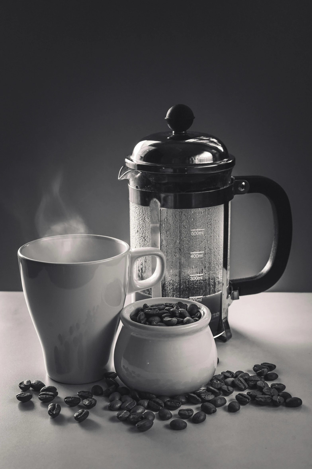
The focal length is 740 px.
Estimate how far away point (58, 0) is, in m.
0.728
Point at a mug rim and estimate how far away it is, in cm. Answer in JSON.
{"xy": [74, 236], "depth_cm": 61.7}
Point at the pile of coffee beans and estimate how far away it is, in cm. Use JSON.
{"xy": [167, 314], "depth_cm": 56.1}
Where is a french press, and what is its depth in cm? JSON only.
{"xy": [197, 216], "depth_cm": 61.7}
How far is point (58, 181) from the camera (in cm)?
77.8
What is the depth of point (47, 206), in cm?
78.6
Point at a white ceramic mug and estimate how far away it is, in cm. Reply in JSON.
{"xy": [79, 298], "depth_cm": 54.5}
